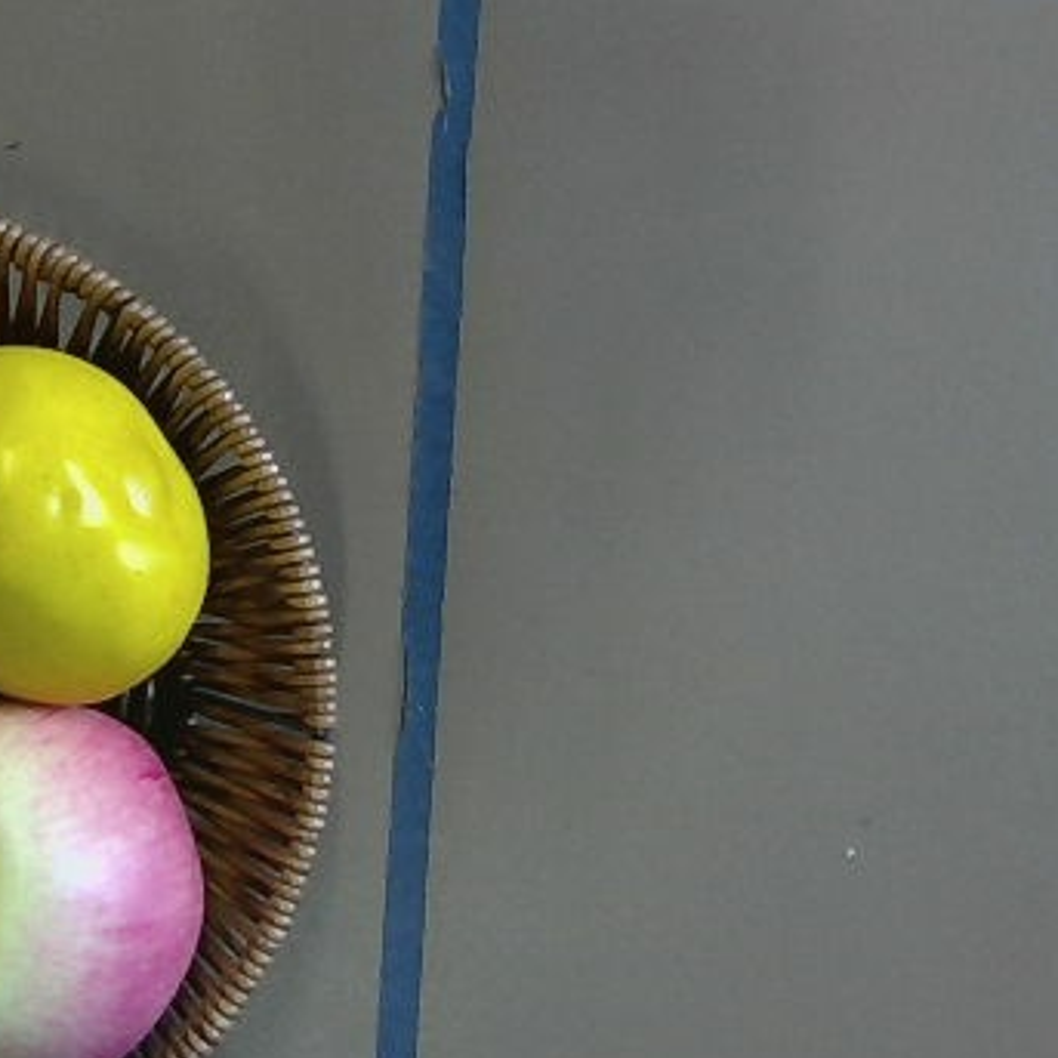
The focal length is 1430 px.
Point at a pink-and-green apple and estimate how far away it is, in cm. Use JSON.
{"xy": [10, 899], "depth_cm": 27.4}
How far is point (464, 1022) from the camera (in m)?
0.361
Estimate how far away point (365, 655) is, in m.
0.360
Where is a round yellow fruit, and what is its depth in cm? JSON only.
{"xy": [32, 513], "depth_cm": 27.7}
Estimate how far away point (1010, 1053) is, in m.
0.363
